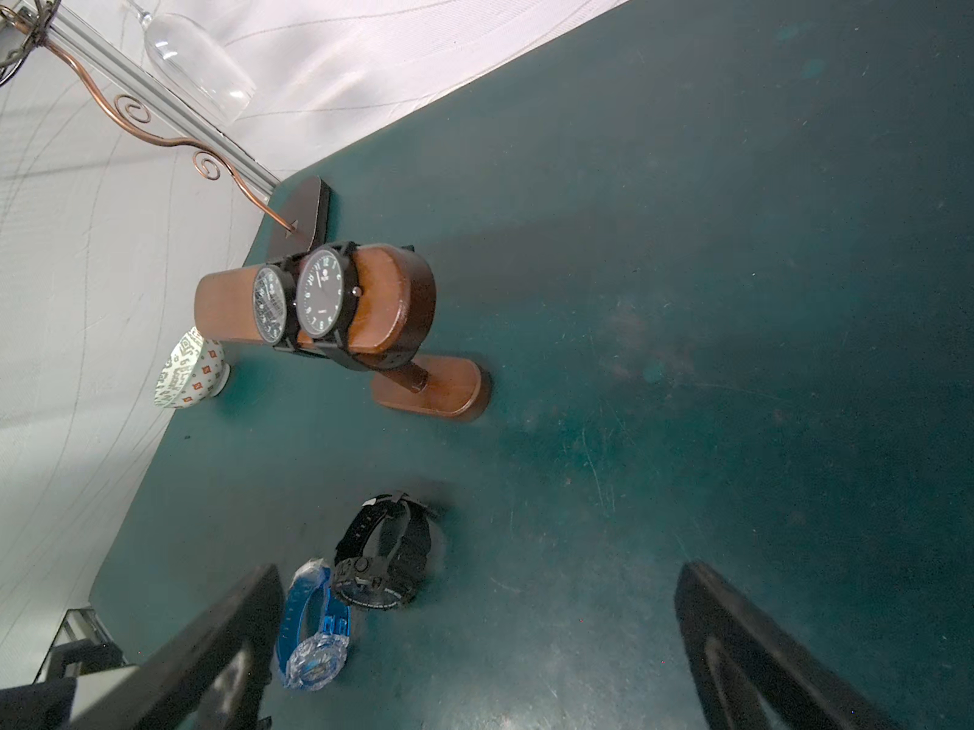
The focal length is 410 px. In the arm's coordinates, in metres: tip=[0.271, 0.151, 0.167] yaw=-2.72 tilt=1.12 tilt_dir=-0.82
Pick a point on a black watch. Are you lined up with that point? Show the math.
Black watch: at (328, 292)
Where the gripper would land, going straight down: (649, 615)
Offset right in the picture ≈ -0.082 m
Offset up in the picture ≈ 0.118 m
Picture right, in the arm's axes = (cos(yaw), sin(yaw)) = (cos(-2.72), sin(-2.72)) = (-0.912, -0.409)
Picture up, in the arm's axes = (-sin(yaw), cos(yaw)) = (0.409, -0.912)
Move = offset right × picture right + offset up × picture up = -0.082 × (-0.912, -0.409) + 0.118 × (0.409, -0.912) = (0.123, -0.074) m
Target = tip + move = (0.271, 0.151) + (0.123, -0.074) = (0.394, 0.077) m
Length of the move = √(0.123² + (-0.074)²) = 0.144 m
Lined up (within 0.02 m)? 0.144 ≥ 0.02, so no
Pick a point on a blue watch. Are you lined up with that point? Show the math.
Blue watch: at (311, 657)
Where the gripper would land, going straight down: (649, 615)
Offset right in the picture ≈ -0.222 m
Offset up in the picture ≈ -0.023 m
Picture right, in the arm's axes = (cos(yaw), sin(yaw)) = (cos(-2.72), sin(-2.72)) = (-0.912, -0.409)
Picture up, in the arm's axes = (-sin(yaw), cos(yaw)) = (0.409, -0.912)
Move = offset right × picture right + offset up × picture up = -0.222 × (-0.912, -0.409) + (-0.023) × (0.409, -0.912) = (0.193, 0.112) m
Target = tip + move = (0.271, 0.151) + (0.193, 0.112) = (0.464, 0.263) m
Length of the move = √(0.193² + 0.112²) = 0.223 m
Lined up (within 0.02 m)? 0.223 ≥ 0.02, so no
